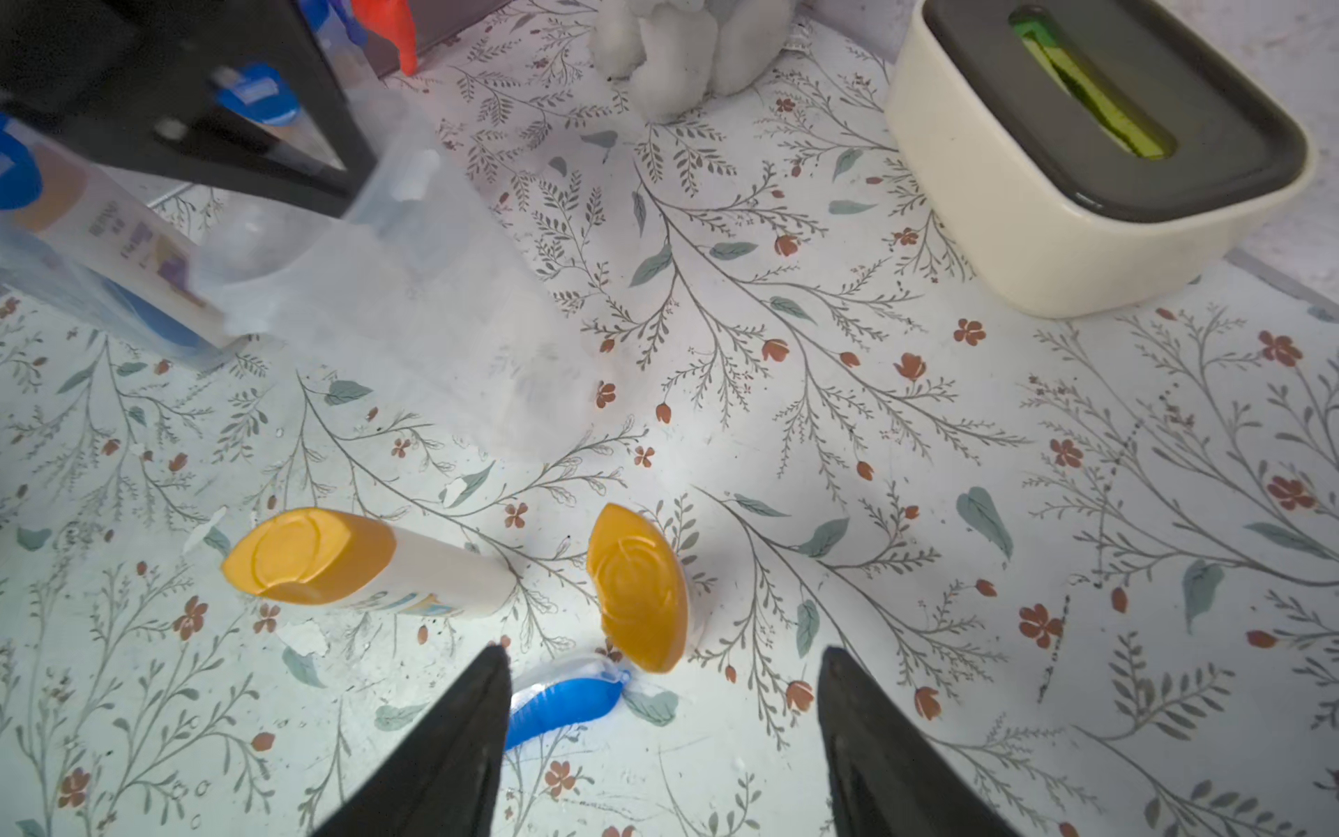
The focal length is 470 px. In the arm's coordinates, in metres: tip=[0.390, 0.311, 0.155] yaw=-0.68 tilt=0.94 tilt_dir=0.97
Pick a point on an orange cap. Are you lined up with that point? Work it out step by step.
Orange cap: at (639, 587)
Spot straight below the gripper: (698, 672)
Offset right in the image: about -0.009 m
Offset up in the image: about 0.018 m
Image right, in the arm's axes = (cos(yaw), sin(yaw)) = (cos(-0.68), sin(-0.68)) = (0.778, -0.629)
Image up, in the arm's axes = (-sin(yaw), cos(yaw)) = (0.629, 0.778)
Move = offset right * image right + offset up * image up = -0.009 * (0.778, -0.629) + 0.018 * (0.629, 0.778) = (0.004, 0.020) m
Target = tip + move = (0.390, 0.311) + (0.004, 0.020) = (0.394, 0.331) m
Length of the move = sqrt(0.004^2 + 0.020^2) = 0.02040 m
Lined up (within 0.02 m)? 0.02040 >= 0.02, so no
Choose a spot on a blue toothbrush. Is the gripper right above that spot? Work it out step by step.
Blue toothbrush: at (564, 699)
Spot straight below the gripper: (698, 672)
Offset right in the image: about -0.059 m
Offset up in the image: about -0.010 m
Image right, in the arm's axes = (cos(yaw), sin(yaw)) = (cos(-0.68), sin(-0.68)) = (0.778, -0.629)
Image up, in the arm's axes = (-sin(yaw), cos(yaw)) = (0.629, 0.778)
Move = offset right * image right + offset up * image up = -0.059 * (0.778, -0.629) + (-0.010) * (0.629, 0.778) = (-0.052, 0.029) m
Target = tip + move = (0.390, 0.311) + (-0.052, 0.029) = (0.338, 0.340) m
Length of the move = sqrt((-0.052)^2 + 0.029^2) = 0.060 m
Lined up (within 0.02 m)? 0.060 >= 0.02, so no
